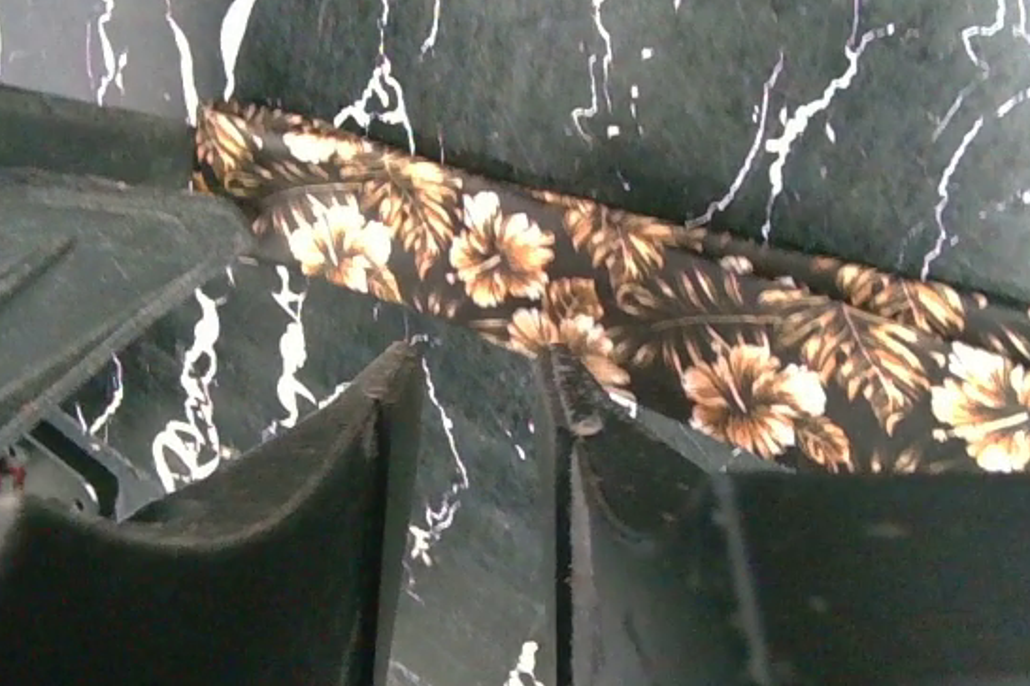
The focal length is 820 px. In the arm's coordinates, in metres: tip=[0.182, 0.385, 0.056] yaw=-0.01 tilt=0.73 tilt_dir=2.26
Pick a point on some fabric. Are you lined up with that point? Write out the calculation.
Fabric: at (857, 370)
Going straight down, the gripper lands at: (541, 312)
Gap right in the picture ~ 0.062 m
Gap up in the picture ~ 0.000 m
Picture right, in the arm's axes = (cos(yaw), sin(yaw)) = (cos(-0.01), sin(-0.01)) = (1.000, -0.010)
Picture up, in the arm's axes = (-sin(yaw), cos(yaw)) = (0.010, 1.000)
Move = gap right * picture right + gap up * picture up = 0.062 * (1.000, -0.010) + 0.000 * (0.010, 1.000) = (0.062, -0.001) m
Goal = tip + move = (0.182, 0.385) + (0.062, -0.001) = (0.244, 0.384) m
Distance to move = sqrt(0.062**2 + (-0.001)**2) = 0.062 m
Lined up (within 0.02 m)? 0.062 >= 0.02, so no
